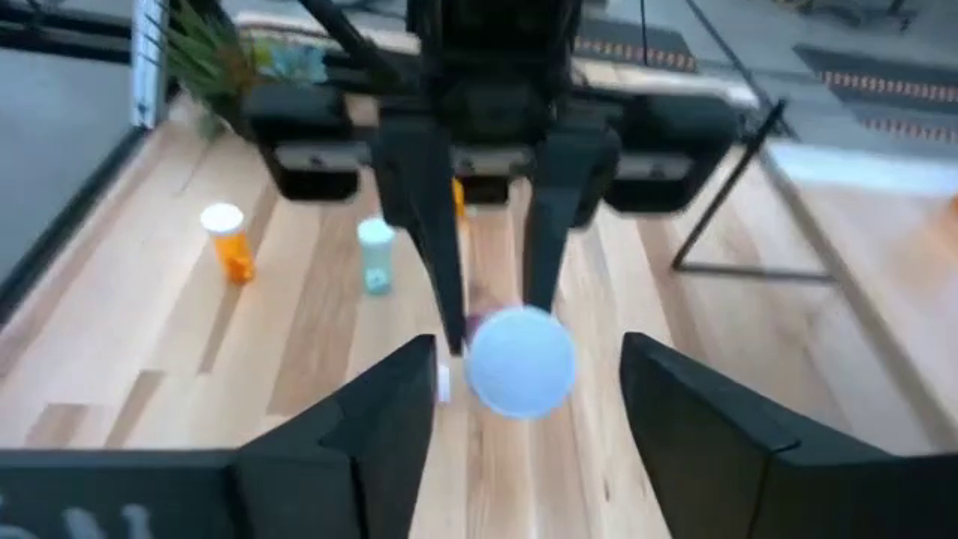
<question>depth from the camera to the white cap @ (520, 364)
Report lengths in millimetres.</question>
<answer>113</answer>
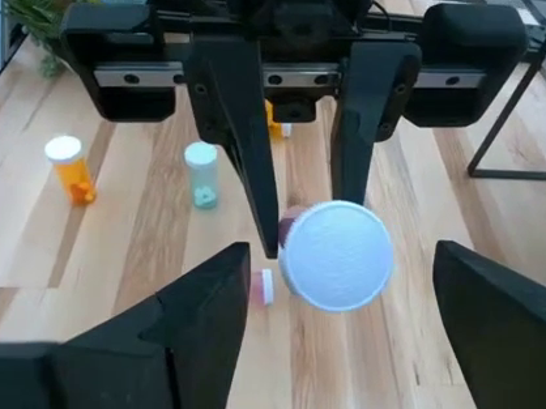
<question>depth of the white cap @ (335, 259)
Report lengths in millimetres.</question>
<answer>97</answer>
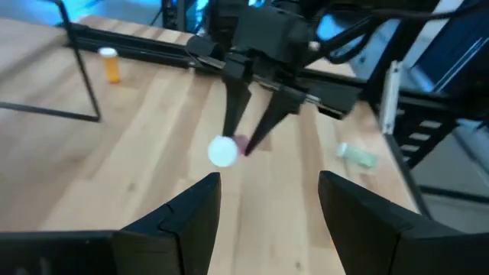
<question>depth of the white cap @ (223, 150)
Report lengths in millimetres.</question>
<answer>214</answer>
